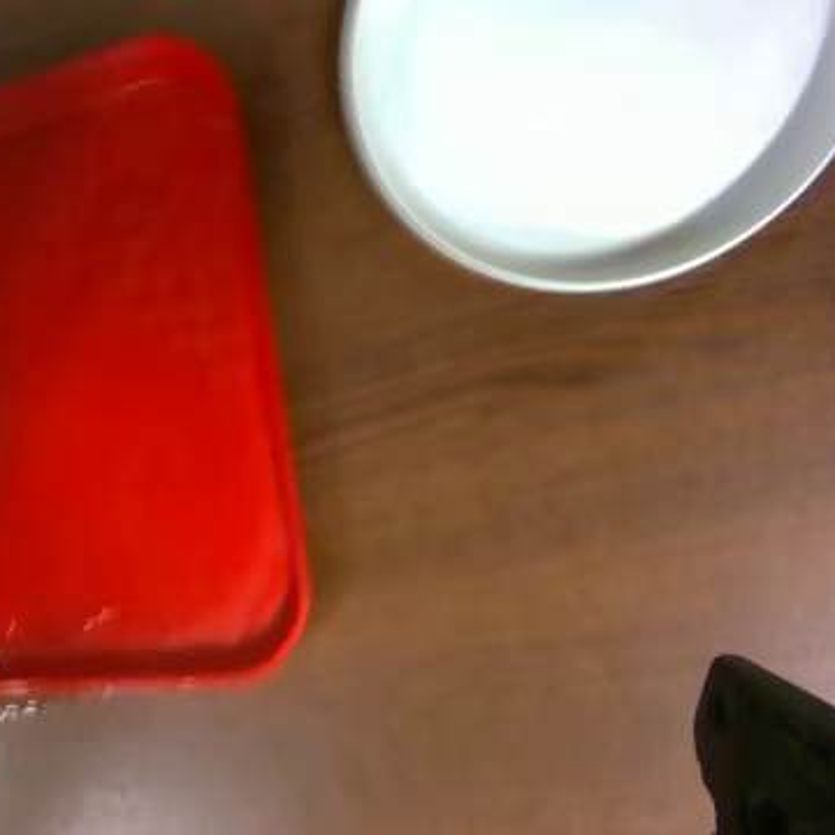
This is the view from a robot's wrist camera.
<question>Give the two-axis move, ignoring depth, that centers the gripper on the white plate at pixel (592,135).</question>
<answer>10.1 centimeters right, then 4.8 centimeters up</answer>
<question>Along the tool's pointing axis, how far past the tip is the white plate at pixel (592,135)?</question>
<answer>roughly 24.9 centimeters</answer>
